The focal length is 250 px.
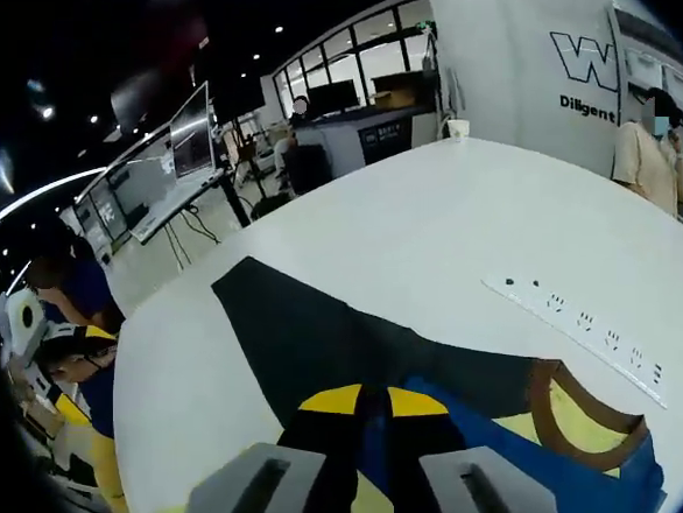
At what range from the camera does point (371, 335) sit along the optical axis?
22.7 centimetres

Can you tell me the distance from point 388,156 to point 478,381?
217.2 cm

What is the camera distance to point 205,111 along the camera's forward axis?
0.454 m

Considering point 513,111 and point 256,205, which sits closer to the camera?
point 513,111

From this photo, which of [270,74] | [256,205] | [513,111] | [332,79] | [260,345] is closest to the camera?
[260,345]

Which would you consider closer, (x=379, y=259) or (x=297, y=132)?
(x=379, y=259)

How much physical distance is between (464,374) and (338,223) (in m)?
0.318

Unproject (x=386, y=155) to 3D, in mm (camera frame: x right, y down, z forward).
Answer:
(383, -909, 2051)

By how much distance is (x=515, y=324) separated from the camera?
0.188m

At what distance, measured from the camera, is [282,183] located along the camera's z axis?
302.0 centimetres

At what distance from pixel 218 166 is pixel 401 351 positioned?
568 mm

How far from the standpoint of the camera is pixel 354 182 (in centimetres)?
56.2

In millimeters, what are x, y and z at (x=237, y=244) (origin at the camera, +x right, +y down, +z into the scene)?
(-217, -28, 480)

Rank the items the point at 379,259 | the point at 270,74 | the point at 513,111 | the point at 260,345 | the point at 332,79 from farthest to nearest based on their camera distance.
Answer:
1. the point at 270,74
2. the point at 332,79
3. the point at 513,111
4. the point at 379,259
5. the point at 260,345

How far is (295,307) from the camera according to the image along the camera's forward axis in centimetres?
29.1

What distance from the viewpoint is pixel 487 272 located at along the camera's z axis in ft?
0.819

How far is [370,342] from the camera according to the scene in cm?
22.1

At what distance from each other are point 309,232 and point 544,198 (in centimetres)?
44.7

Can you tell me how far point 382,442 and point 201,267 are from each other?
0.464 m

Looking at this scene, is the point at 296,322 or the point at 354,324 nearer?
the point at 354,324

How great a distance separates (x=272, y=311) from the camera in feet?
0.967

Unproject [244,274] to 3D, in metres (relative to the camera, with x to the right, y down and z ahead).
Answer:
(-0.160, 0.027, 0.381)

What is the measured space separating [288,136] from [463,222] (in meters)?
2.938
